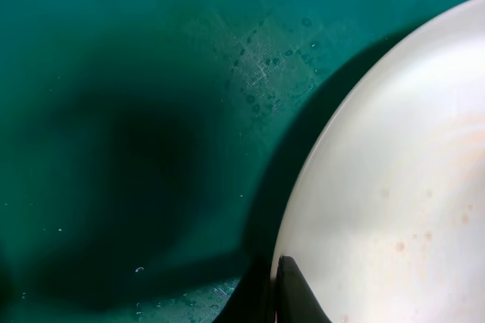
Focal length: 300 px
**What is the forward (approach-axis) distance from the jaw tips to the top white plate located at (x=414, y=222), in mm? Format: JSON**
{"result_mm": 23}

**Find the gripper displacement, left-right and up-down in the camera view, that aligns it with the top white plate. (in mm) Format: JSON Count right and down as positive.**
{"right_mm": 56, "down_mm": -2}

